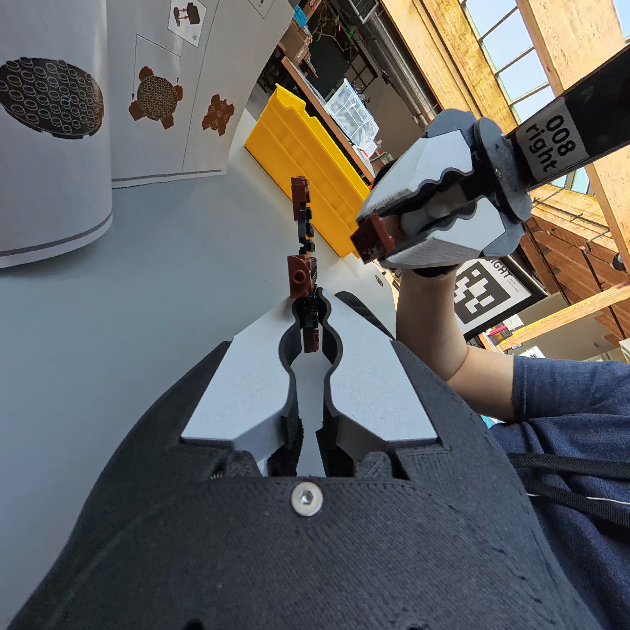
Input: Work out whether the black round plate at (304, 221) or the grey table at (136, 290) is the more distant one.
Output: grey table
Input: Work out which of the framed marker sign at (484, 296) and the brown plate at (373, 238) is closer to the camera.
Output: brown plate
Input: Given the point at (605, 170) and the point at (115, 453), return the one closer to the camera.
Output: point at (115, 453)
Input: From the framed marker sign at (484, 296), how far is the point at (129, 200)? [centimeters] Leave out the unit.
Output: 93.2
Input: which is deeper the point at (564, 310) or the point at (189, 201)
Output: point at (564, 310)
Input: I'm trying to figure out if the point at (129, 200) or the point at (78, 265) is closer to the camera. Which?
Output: point at (78, 265)
